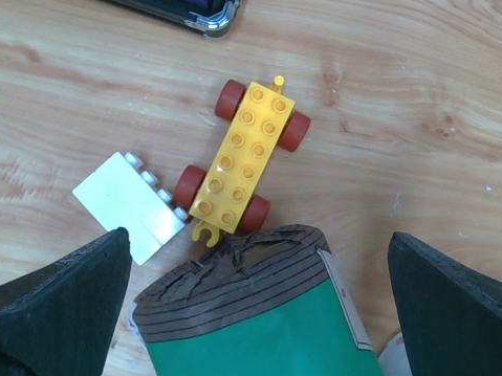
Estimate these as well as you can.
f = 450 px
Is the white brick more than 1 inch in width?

yep

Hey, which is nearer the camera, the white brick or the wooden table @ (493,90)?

the white brick

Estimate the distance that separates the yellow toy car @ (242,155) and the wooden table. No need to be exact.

around 8 inches

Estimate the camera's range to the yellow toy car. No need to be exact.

around 12 inches

